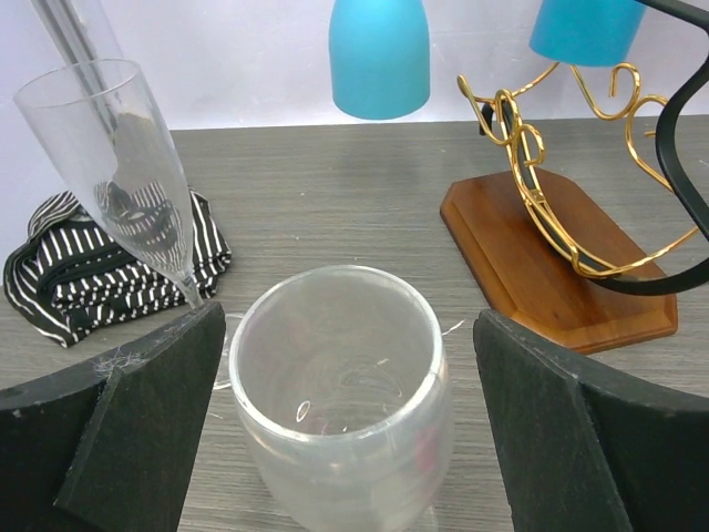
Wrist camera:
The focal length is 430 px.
Straight-line distance, the surface at (625, 416) to the surface at (116, 330): 38.0cm.
Seen from the camera, the surface at (384, 474) lies at a depth of 10.8cm.
The surface at (625, 416) sits 6.8cm from the camera.
Looking through the camera, the surface at (170, 331) is about 11.6cm away.
